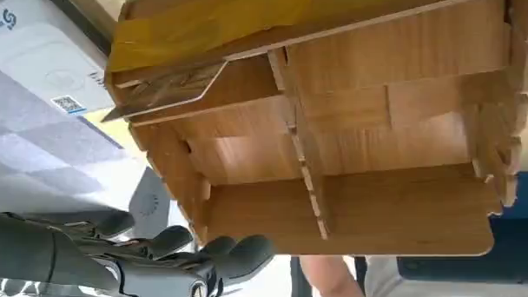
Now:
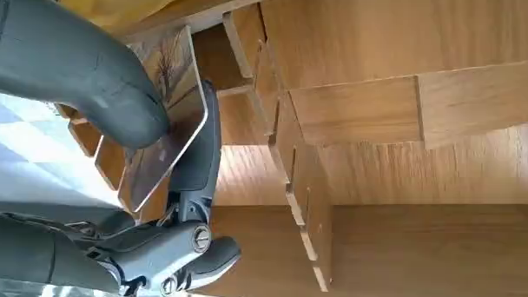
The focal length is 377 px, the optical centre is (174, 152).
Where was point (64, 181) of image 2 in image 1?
[57, 189]
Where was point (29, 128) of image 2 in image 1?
[17, 138]
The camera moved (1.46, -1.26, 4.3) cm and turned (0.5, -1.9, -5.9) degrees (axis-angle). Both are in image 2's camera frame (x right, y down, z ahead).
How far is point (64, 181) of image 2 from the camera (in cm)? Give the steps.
Match in image 1: (57, 189)
Lens distortion: small
With the camera's turn undone = (57, 189) rotated by (-0.5, 1.9, 5.9) degrees = (67, 180)
Disparity in x = 67 - 64 = 3 px, too small to triangulate
Estimated depth ~ 325.1 cm
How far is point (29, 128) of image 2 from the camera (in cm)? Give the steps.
Match in image 1: (17, 138)
Lens distortion: small
With the camera's turn undone = (17, 138) rotated by (-0.5, 1.9, 5.9) degrees = (34, 126)
Disparity in x = 34 - 29 = 5 px, too small to triangulate
Estimated depth ~ 242.4 cm
